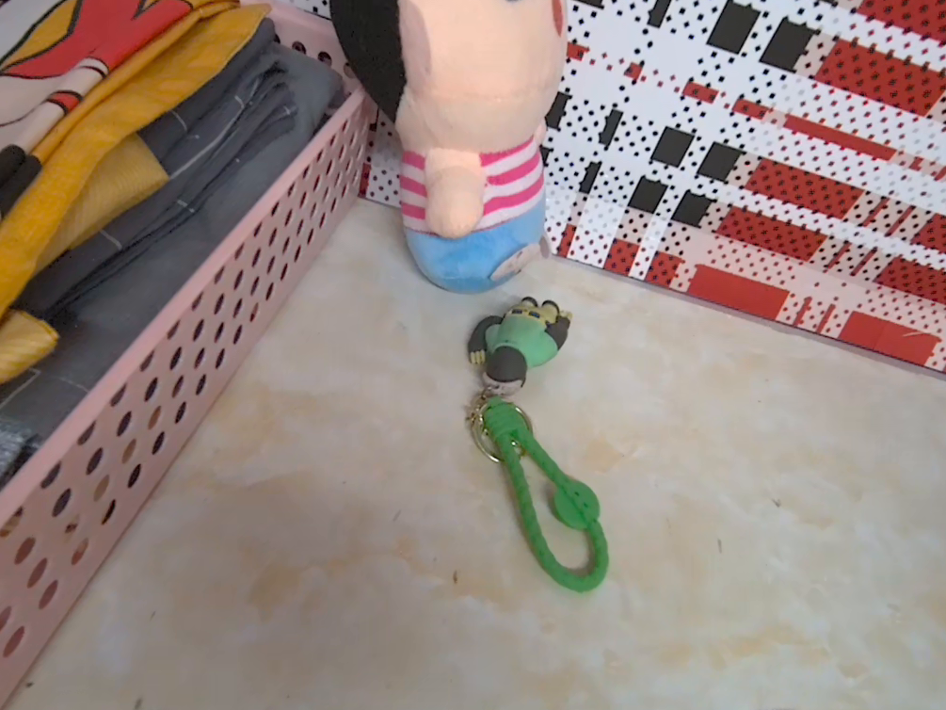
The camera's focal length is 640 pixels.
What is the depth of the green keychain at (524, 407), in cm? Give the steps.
Real size ≈ 13.0 cm
Endpoints: (509, 310), (553, 579)
Apparent size = √((553 − 509)² + (579 − 310)²) = 273 px
Distance = focal length × real size / apparent size = 640 × 13.0 / 273 = 30.5 cm
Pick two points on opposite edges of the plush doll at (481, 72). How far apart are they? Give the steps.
Real size ≈ 8.6 cm
Endpoints: (379, 107), (565, 45)
Apparent size = √((565 − 379)² + (107 − 45)²) = 196 px
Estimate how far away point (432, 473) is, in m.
0.287
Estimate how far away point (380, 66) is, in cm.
27.5
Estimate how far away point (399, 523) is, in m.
0.269
